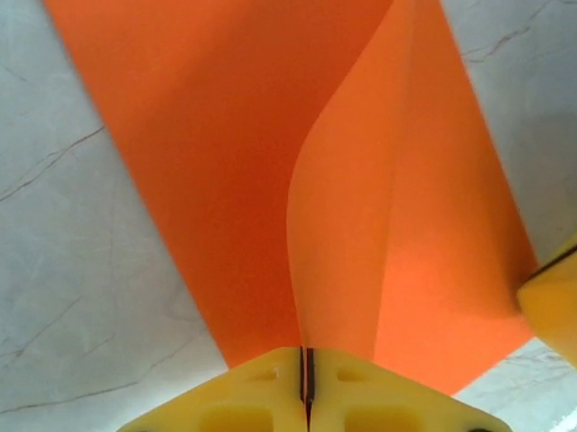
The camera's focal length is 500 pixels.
The real-world distance between the spot at x=534, y=183 and the spot at x=150, y=355 is approximately 11.9 cm.
Looking at the spot at x=140, y=115 and the spot at x=534, y=183, the one further back is the spot at x=534, y=183.
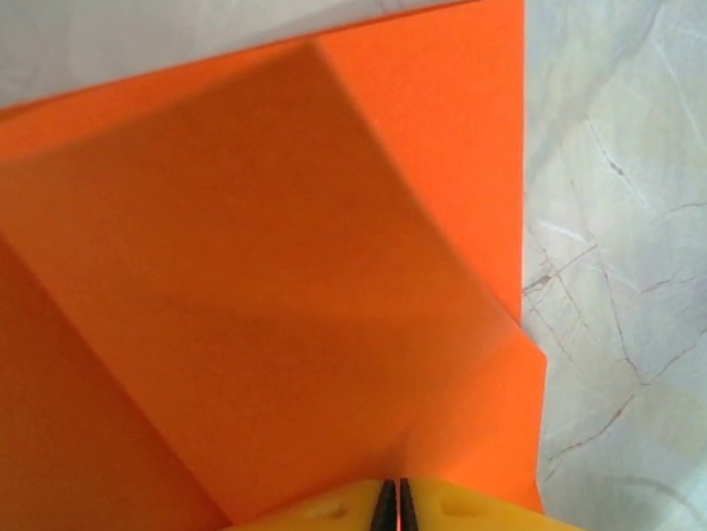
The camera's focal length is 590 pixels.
The real-world distance between the spot at x=188, y=230 and the spot at x=564, y=409 is approximately 8.9 cm.
Looking at the spot at x=703, y=176 and the spot at x=602, y=45, the one further back is the spot at x=703, y=176.
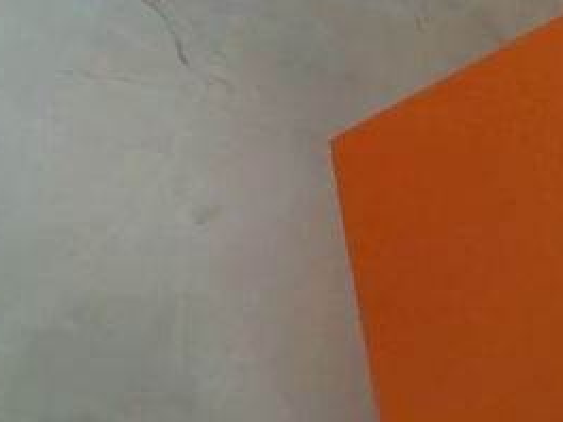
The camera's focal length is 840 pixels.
The real-world distance between the spot at x=101, y=103 and the spot at x=20, y=297 is approximately 3.5 cm.
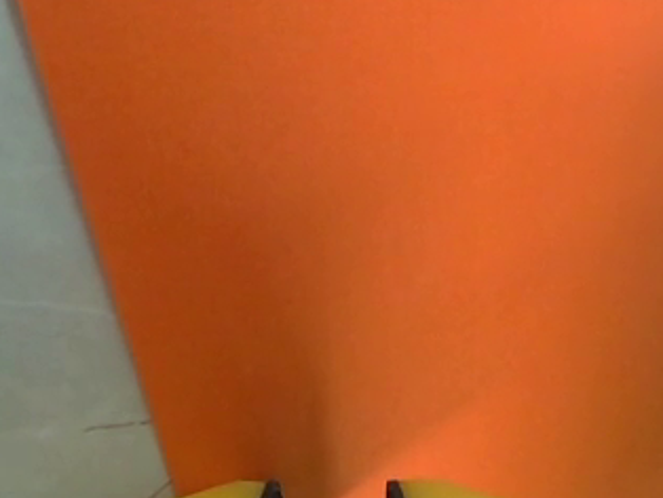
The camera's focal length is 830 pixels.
The real-world distance between the spot at x=600, y=47 and the spot at x=159, y=138 is approximately 6.4 cm.
